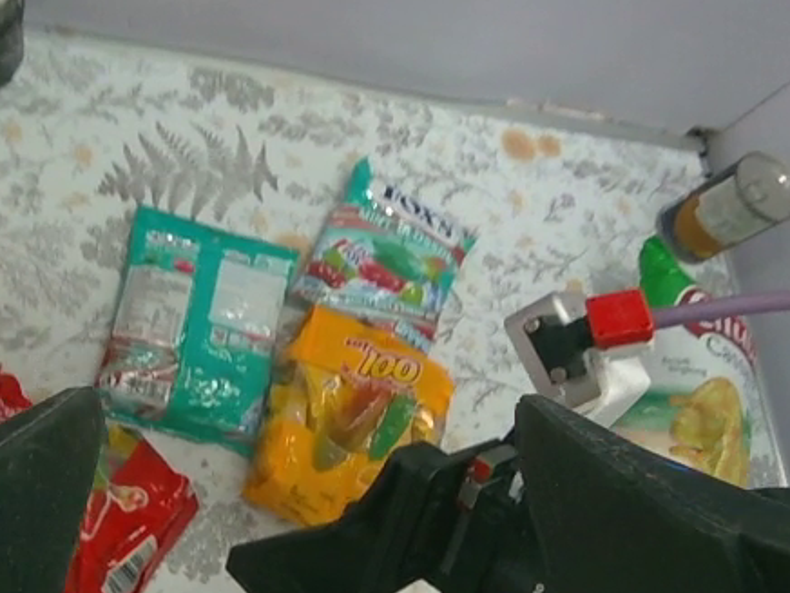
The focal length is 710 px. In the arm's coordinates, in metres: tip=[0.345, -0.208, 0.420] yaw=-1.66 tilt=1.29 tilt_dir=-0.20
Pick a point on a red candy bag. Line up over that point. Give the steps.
Red candy bag: at (142, 505)
Going straight down, the gripper lands at: (122, 544)
Offset right in the picture ≈ 0.010 m
Offset up in the picture ≈ 0.025 m
Picture right, in the arm's axes = (cos(yaw), sin(yaw)) = (cos(-1.66), sin(-1.66)) = (-0.089, -0.996)
Picture up, in the arm's axes = (-sin(yaw), cos(yaw)) = (0.996, -0.089)
Move = offset right × picture right + offset up × picture up = 0.010 × (-0.089, -0.996) + 0.025 × (0.996, -0.089) = (0.024, -0.012) m
Target = tip + move = (0.345, -0.208) + (0.024, -0.012) = (0.369, -0.220) m
Length of the move = √(0.024² + (-0.012)²) = 0.027 m
Lined up before the move (within 0.02 m)? 0.027 ≥ 0.02, so no
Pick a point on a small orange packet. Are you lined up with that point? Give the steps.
Small orange packet: at (356, 396)
Going straight down, the gripper lands at: (122, 544)
Offset right in the picture ≈ 0.159 m
Offset up in the picture ≈ 0.113 m
Picture right, in the arm's axes = (cos(yaw), sin(yaw)) = (cos(-1.66), sin(-1.66)) = (-0.089, -0.996)
Picture up, in the arm's axes = (-sin(yaw), cos(yaw)) = (0.996, -0.089)
Move = offset right × picture right + offset up × picture up = 0.159 × (-0.089, -0.996) + 0.113 × (0.996, -0.089) = (0.098, -0.168) m
Target = tip + move = (0.345, -0.208) + (0.098, -0.168) = (0.443, -0.376) m
Length of the move = √(0.098² + (-0.168)²) = 0.194 m
Lined up (within 0.02 m)? 0.194 ≥ 0.02, so no
